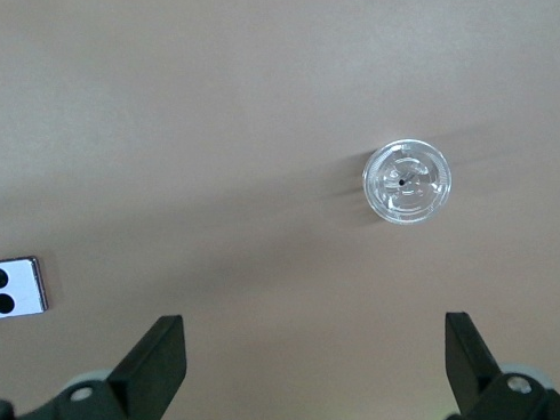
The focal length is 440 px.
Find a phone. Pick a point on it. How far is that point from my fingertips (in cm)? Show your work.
Where the fingertips would meet: pixel (315, 321), depth ≈ 16.4 cm
Phone: pixel (13, 288), depth ≈ 64.6 cm
Ahead = object depth − fingertip depth = 64.6 − 16.4 = 48.2 cm
Right of the fingertips ≈ -47.8 cm
Down from the fingertips ≈ 12.9 cm
Distance = √(ahead² + right² + down²) = √(48.2² + (-47.8)² + 12.9²) = 69.1 cm
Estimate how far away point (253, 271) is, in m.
0.66
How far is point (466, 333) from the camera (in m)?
0.14
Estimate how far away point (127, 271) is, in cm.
65.9
